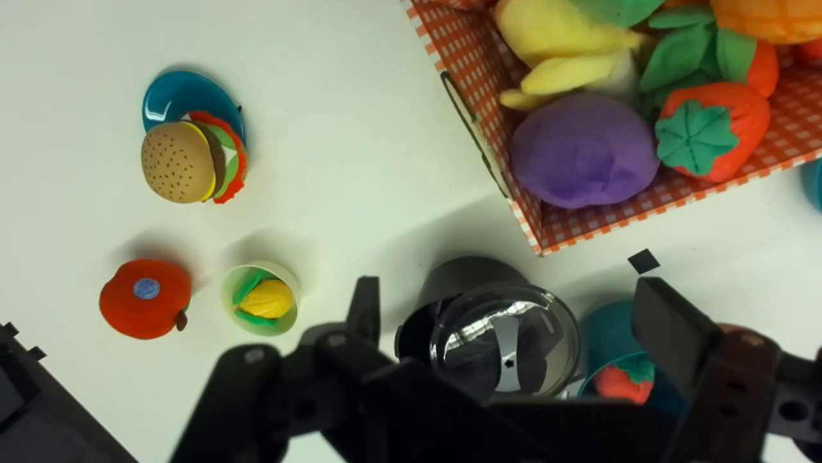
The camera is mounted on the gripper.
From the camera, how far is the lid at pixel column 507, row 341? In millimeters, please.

338

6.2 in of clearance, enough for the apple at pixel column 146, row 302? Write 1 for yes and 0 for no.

1

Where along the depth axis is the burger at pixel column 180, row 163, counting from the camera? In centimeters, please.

36.0

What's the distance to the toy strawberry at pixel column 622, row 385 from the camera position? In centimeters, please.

39.1

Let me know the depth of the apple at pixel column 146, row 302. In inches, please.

17.3

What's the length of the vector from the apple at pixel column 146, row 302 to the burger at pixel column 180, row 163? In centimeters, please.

15.9

